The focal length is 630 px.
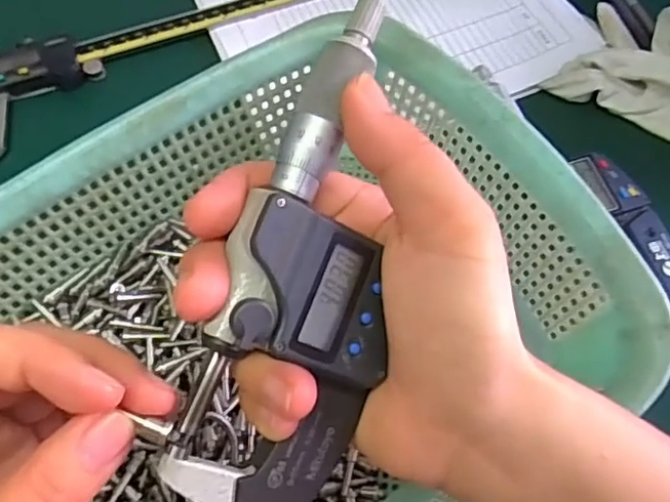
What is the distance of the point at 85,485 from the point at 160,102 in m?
0.168

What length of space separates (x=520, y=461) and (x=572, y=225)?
0.399ft

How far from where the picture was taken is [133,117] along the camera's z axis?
277 mm

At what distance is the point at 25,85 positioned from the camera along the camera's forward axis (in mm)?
384

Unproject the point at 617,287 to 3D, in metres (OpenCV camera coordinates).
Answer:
(0.114, 0.015, 0.249)

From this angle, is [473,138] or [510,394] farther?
[473,138]

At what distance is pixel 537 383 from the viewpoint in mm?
171

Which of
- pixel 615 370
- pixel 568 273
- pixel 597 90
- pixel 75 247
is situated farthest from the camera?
pixel 597 90

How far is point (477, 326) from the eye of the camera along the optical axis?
0.531ft

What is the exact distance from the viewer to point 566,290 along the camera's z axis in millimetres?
279

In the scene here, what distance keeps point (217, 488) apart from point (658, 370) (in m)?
0.169

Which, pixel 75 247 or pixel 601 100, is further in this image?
pixel 601 100

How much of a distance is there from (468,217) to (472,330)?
3.0 cm

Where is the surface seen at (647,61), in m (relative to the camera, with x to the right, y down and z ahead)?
(0.179, -0.108, 0.351)

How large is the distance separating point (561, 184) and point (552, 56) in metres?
0.156

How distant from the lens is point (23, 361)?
164 millimetres

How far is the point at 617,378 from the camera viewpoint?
0.794 ft

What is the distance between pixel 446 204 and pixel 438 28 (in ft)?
0.884

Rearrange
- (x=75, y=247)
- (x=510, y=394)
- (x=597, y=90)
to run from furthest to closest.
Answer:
1. (x=597, y=90)
2. (x=75, y=247)
3. (x=510, y=394)

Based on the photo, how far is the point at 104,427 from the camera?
17.1 cm

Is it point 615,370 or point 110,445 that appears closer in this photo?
point 110,445

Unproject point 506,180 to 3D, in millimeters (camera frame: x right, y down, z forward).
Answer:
(77, -32, 280)

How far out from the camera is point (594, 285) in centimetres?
25.9
